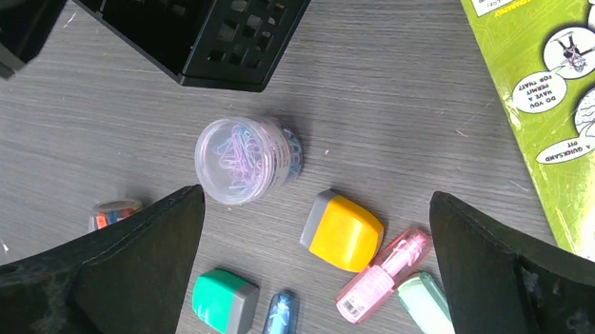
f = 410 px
**Question:** Does nudging the green eraser near column 226, row 295 on its right side, as the camera sees it, move it farther or closer, relative to the yellow eraser near column 344, row 231?
**Answer:** farther

**Question:** Suppose I flip the picture like a mirror. Where does the yellow eraser near column 344, row 231 land relative to the green eraser near column 226, row 295: right or left?
**Answer:** left

**Question:** Moving your eyes downward from the top of the picture, which do you hit first: the green eraser near column 226, row 295 or the yellow eraser near column 344, row 231?
**Answer:** the yellow eraser

